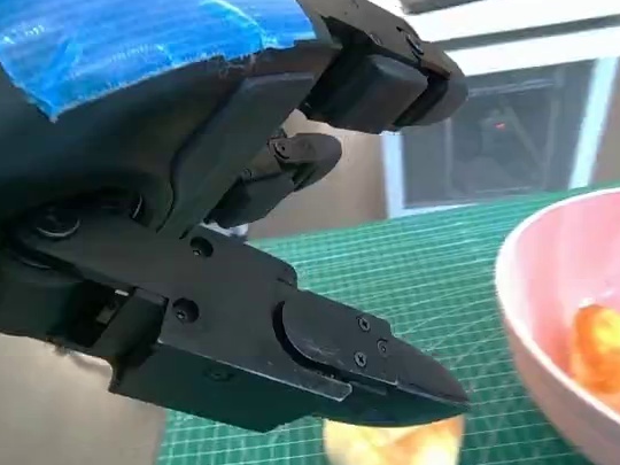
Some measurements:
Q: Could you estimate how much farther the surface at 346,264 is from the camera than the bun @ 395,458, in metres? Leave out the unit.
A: 0.182
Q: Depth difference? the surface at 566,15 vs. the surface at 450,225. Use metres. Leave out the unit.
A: 0.458
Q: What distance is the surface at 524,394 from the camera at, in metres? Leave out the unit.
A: 0.279
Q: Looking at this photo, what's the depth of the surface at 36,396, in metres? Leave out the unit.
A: 0.332
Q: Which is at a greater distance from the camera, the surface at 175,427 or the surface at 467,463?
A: surface at 175,427
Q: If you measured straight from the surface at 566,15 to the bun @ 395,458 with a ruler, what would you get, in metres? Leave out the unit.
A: 0.967
